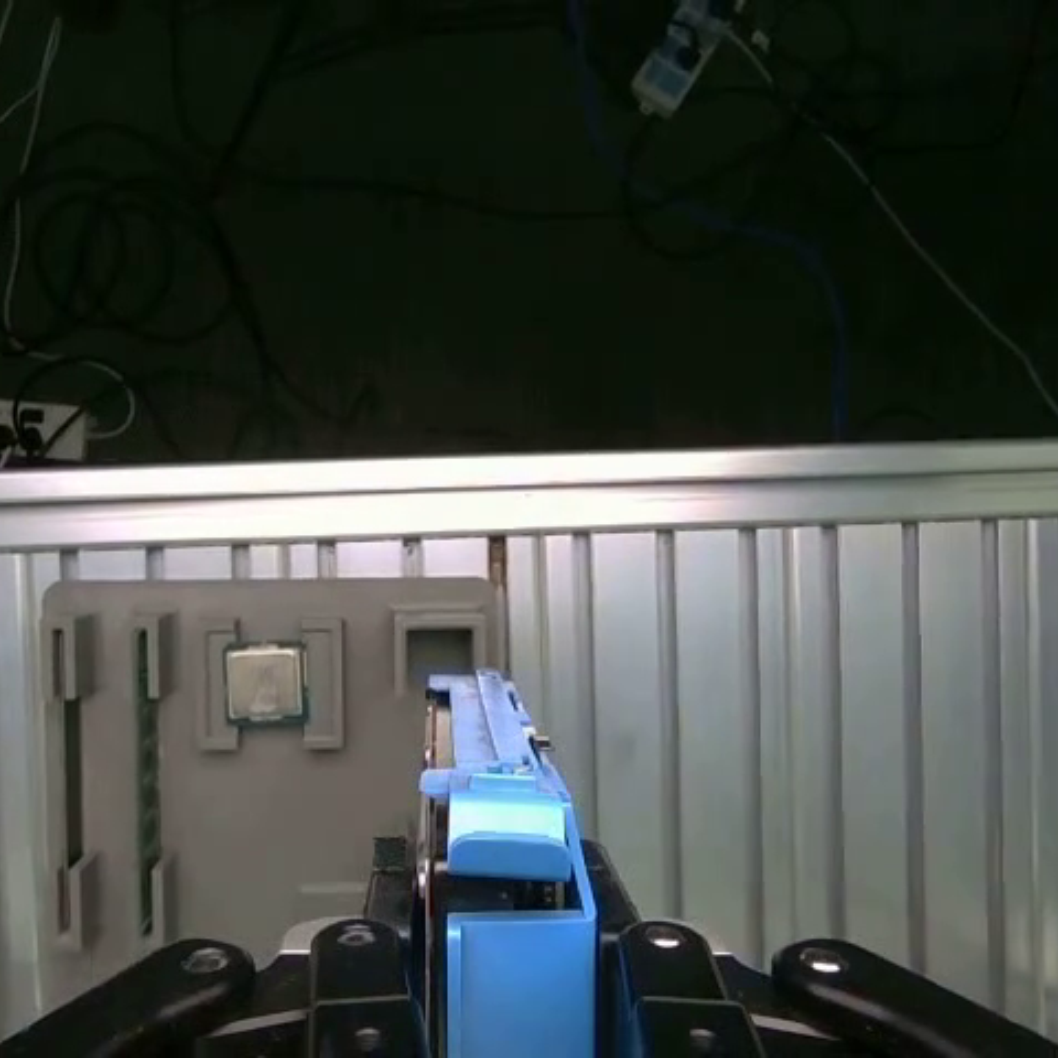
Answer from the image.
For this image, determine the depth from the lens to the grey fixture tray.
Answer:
15.5 inches
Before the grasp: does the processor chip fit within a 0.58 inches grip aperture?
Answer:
no
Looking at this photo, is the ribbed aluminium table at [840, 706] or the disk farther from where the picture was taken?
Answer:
the ribbed aluminium table
